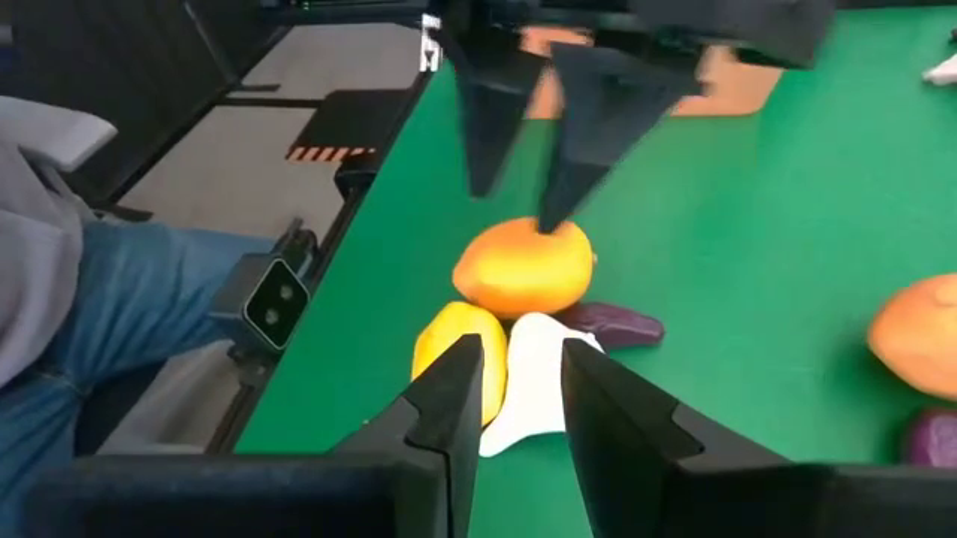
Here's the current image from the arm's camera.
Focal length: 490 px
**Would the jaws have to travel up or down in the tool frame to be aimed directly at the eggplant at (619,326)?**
down

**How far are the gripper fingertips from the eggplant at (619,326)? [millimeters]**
155

